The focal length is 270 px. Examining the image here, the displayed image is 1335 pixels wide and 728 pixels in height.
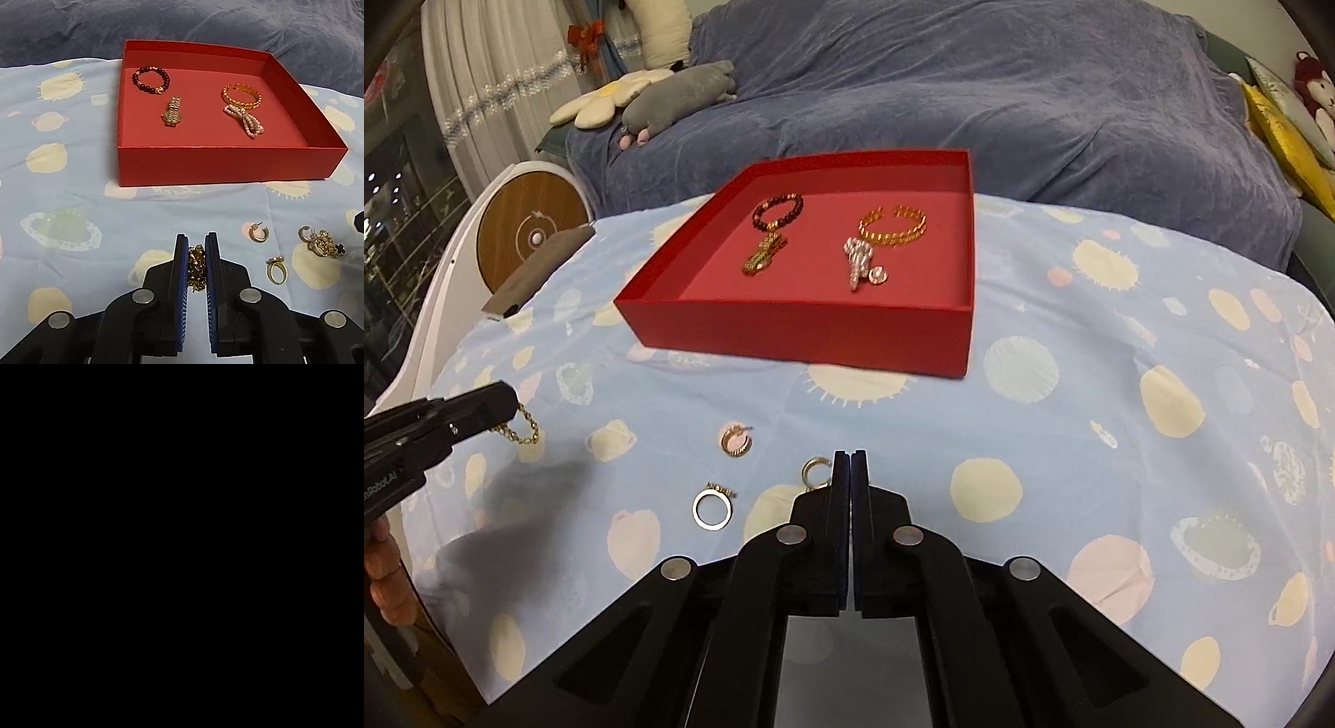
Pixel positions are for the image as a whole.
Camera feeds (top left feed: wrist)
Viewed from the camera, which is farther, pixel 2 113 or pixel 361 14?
pixel 361 14

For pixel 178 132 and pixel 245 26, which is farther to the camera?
pixel 245 26

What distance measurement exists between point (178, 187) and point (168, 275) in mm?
164

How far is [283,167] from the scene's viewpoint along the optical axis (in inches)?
10.31

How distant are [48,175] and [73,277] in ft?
0.348

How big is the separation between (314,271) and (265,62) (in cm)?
34.8

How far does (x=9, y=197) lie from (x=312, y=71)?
3.220ft

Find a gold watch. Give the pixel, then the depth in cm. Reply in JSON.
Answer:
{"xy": [173, 112], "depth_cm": 32.1}

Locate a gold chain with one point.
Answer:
(196, 267)

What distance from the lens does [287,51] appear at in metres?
0.805

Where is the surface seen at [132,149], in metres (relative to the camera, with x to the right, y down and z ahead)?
(-0.040, -0.026, 0.213)

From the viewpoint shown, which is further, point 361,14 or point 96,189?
point 361,14

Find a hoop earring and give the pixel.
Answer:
(259,233)

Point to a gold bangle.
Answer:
(241, 95)

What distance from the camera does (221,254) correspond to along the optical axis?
21.7 centimetres

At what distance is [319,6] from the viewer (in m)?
0.964

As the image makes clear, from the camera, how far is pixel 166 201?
0.243 metres

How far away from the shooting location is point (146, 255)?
0.679 feet

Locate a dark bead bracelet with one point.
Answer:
(151,80)

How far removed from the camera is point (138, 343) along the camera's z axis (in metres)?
0.067

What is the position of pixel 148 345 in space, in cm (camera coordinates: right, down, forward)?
(-1.0, 4.7, 6.8)

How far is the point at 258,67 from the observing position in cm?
42.0

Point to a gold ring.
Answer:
[275, 270]
